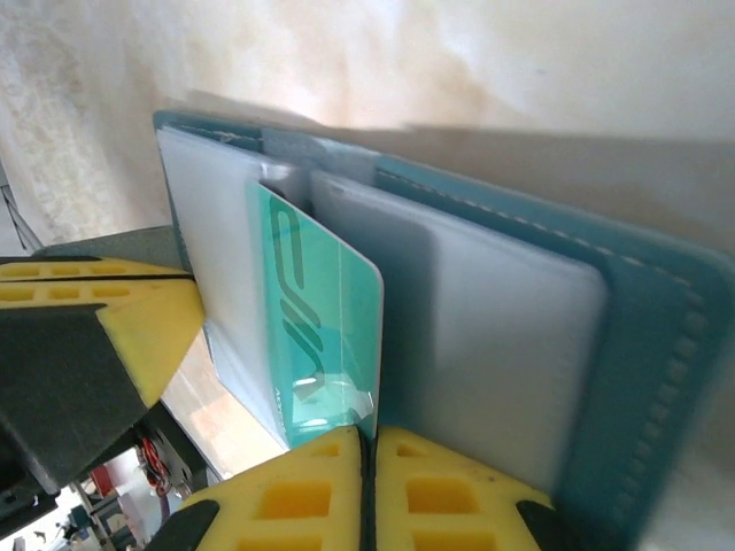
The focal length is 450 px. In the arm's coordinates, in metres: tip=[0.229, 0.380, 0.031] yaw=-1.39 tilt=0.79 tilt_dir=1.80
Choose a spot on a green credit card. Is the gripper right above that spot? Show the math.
Green credit card: at (322, 321)
Spot straight below the gripper: (396, 430)
Error right in the image ~ -0.018 m
Error up in the image ~ 0.022 m
Image right, in the arm's axes = (cos(yaw), sin(yaw)) = (cos(-1.39), sin(-1.39)) = (0.180, -0.984)
Image up, in the arm's axes = (-sin(yaw), cos(yaw)) = (0.984, 0.180)
Move = error right * image right + error up * image up = -0.018 * (0.180, -0.984) + 0.022 * (0.984, 0.180) = (0.018, 0.022) m
New position = tip + move = (0.229, 0.380) + (0.018, 0.022) = (0.247, 0.402) m
Distance to move = sqrt(0.018**2 + 0.022**2) = 0.028 m
Lined up (within 0.02 m)? 0.028 >= 0.02, so no
